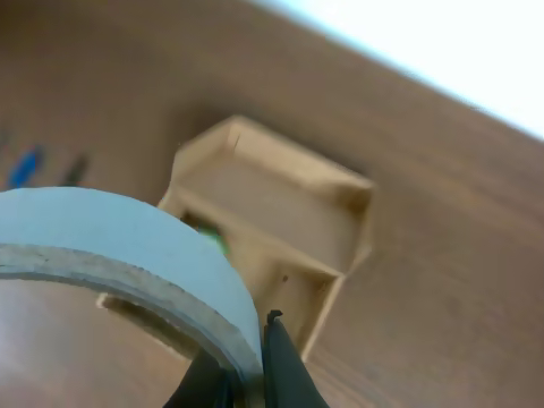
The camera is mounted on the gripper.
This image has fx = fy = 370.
**Question:** Tell me how far into the scene point (166, 189) sits, measured from the camera. No need to be exact.
**Answer:** 19 in

**Question:** Tell me how far into the scene point (502, 241) sits, measured from the camera. No need to be exact.
**Answer:** 19 in

**Question:** Tell me how far into the scene point (168, 50) sits, measured from the camera. No need to be exact.
**Answer:** 21 in

**Question:** Tell me how far into the scene point (31, 133) sits, measured from the camera. No need to be exact.
**Answer:** 19 in

